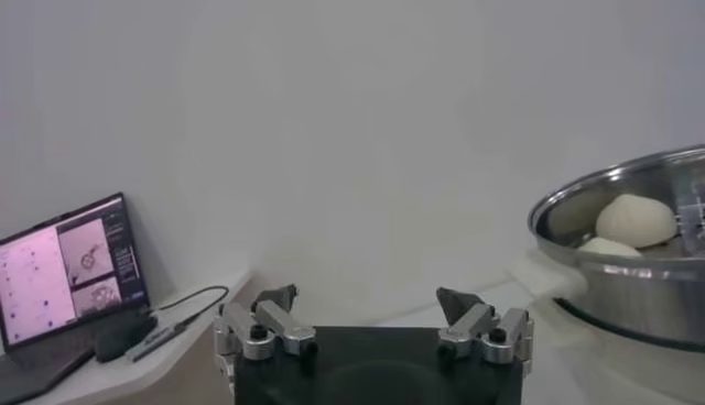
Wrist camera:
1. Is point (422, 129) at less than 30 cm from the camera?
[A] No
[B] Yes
A
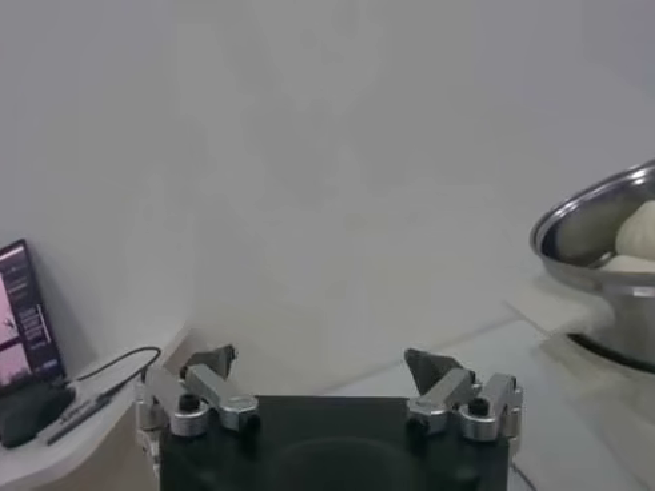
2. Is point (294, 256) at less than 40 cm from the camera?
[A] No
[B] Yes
A
